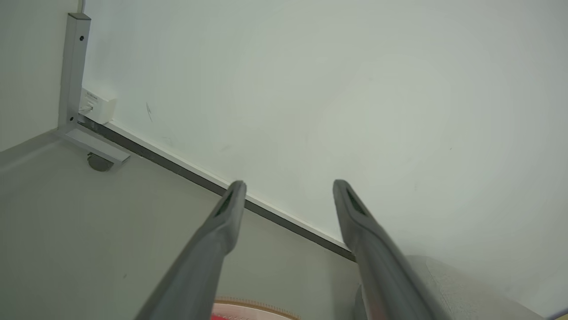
camera range to the spot at pixel (220,129) (cm) = 69.2
the spot at pixel (97,163) depth (cm) = 60.6
measured distance the spot at pixel (68,185) to the spot at pixel (235,99) (cm) = 50.5
Euclidean the spot at pixel (400,278)–the spot at pixel (220,129) (cm) = 69.5
range to the spot at pixel (425,265) (cm) = 59.6
